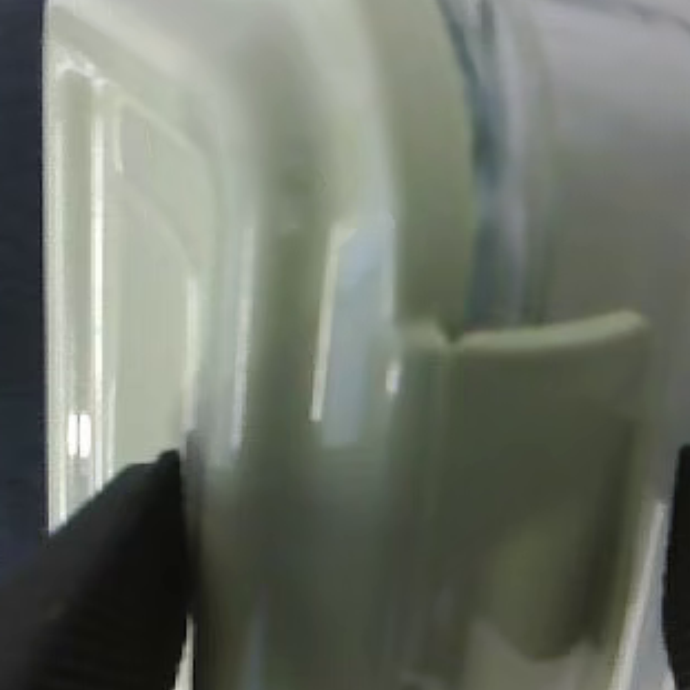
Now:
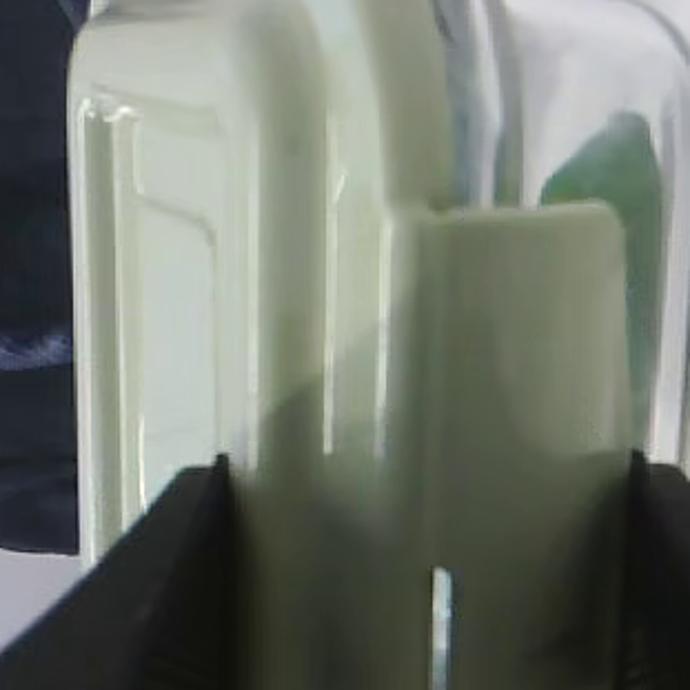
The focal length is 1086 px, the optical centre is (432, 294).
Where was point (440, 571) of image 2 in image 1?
moved
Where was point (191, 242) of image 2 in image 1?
moved
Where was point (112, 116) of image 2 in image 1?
moved
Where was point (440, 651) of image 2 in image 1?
moved
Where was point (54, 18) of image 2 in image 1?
out of view
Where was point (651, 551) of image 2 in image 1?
on the gripper
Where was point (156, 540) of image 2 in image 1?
on the gripper
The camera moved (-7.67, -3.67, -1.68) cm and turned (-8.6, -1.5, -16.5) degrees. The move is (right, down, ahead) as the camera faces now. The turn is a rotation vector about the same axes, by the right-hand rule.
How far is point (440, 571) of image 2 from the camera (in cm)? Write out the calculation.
In image 1: it moved, so can't triangulate
Depth ~ 9.2 cm
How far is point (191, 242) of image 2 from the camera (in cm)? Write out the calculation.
In image 1: it moved, so can't triangulate
Depth ~ 12.0 cm
